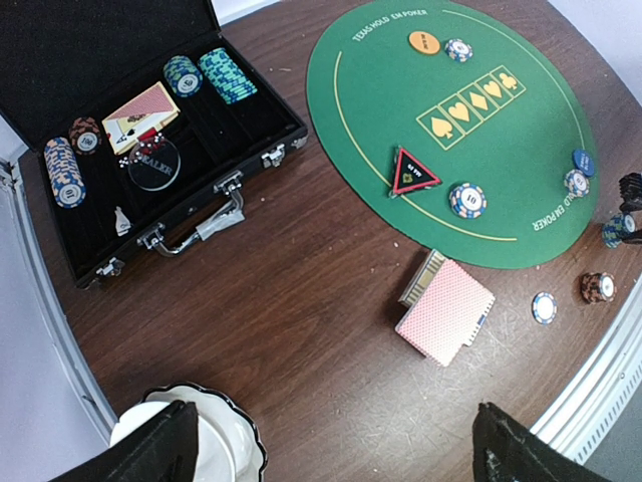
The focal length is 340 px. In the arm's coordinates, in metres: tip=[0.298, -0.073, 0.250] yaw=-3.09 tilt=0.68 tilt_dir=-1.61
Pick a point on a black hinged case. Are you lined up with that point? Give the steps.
Black hinged case: pixel (101, 50)
Where the gripper would land, going straight down: (314, 364)
Offset right in the image ≈ -0.269 m
Offset up in the image ≈ 0.333 m
Image right, in the arm's axes = (cos(yaw), sin(yaw)) = (cos(-3.09), sin(-3.09)) = (-0.999, -0.052)
Image up, in the arm's axes = (-sin(yaw), cos(yaw)) = (0.052, -0.999)
Move = offset right × image right + offset up × image up = -0.269 × (-0.999, -0.052) + 0.333 × (0.052, -0.999) = (0.286, -0.319) m
Goal = tip + move = (0.298, -0.073) + (0.286, -0.319) = (0.584, -0.392) m
Length of the move = √(0.286² + (-0.319)²) = 0.428 m
Lined up (within 0.02 m)? 0.428 ≥ 0.02, so no
